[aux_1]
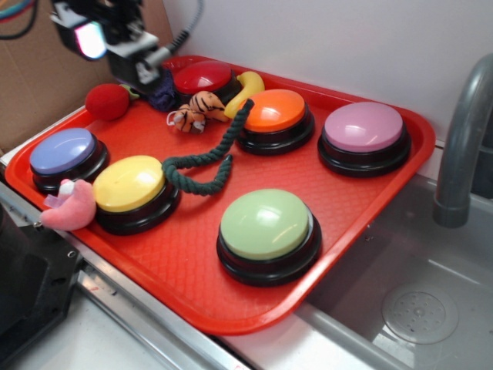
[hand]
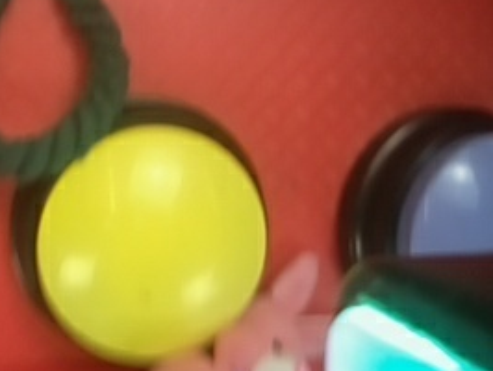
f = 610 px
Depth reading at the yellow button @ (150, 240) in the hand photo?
0.179 metres

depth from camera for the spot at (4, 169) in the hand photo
0.164 metres

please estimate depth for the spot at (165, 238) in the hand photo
0.180 metres

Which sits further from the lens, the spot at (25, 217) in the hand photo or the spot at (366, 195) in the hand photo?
the spot at (366, 195) in the hand photo

